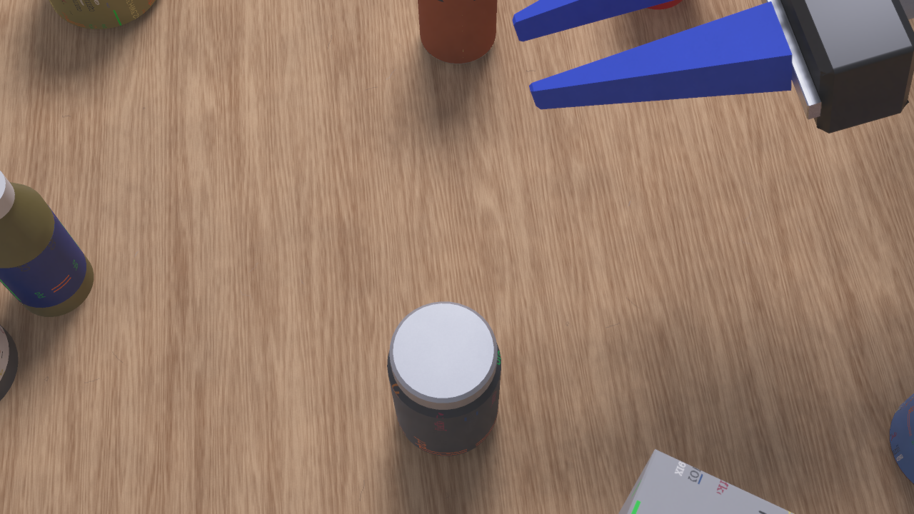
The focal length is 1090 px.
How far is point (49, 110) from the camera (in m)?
0.742
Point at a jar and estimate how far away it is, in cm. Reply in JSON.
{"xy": [445, 378], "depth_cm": 55.1}
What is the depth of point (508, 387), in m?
0.653
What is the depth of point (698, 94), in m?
0.485
